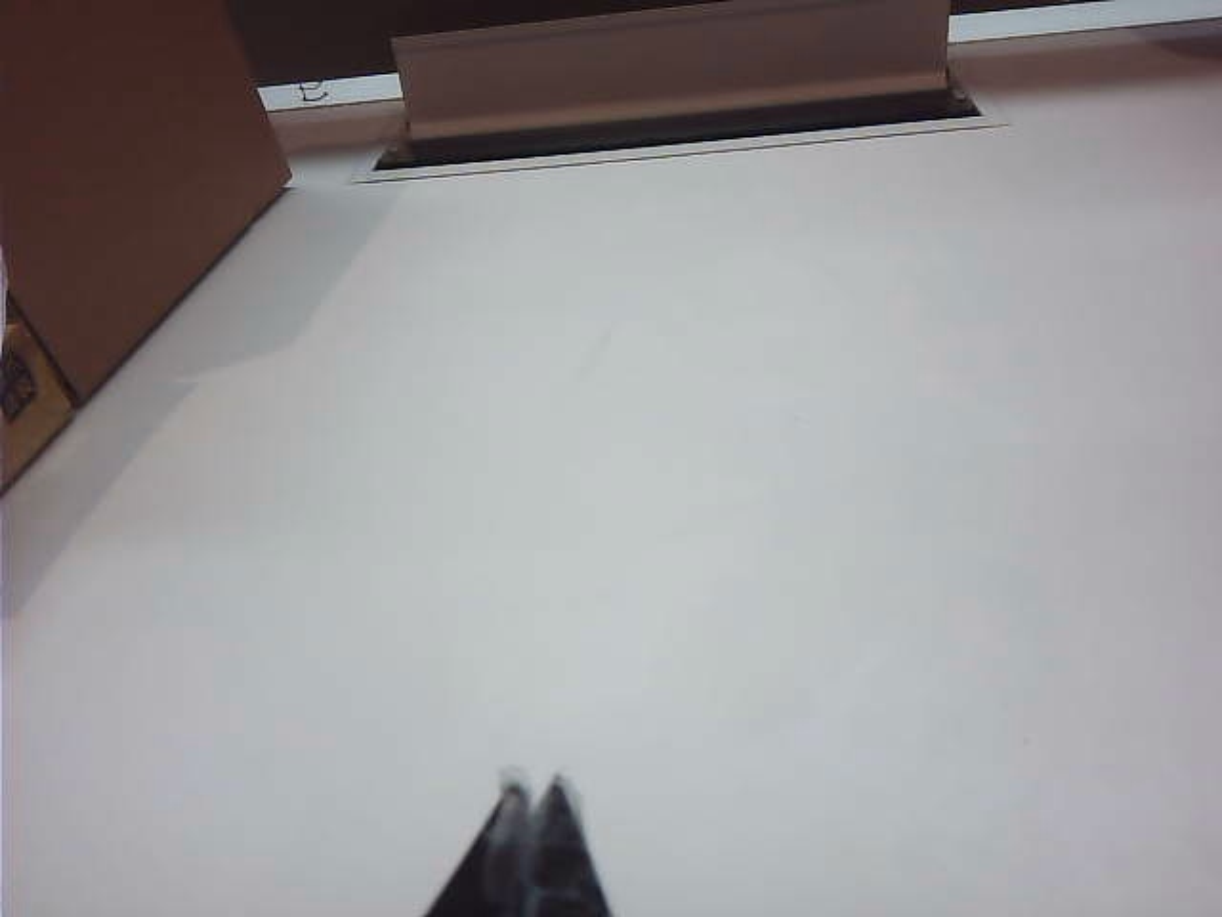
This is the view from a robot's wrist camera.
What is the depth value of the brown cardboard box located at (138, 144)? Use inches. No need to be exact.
16

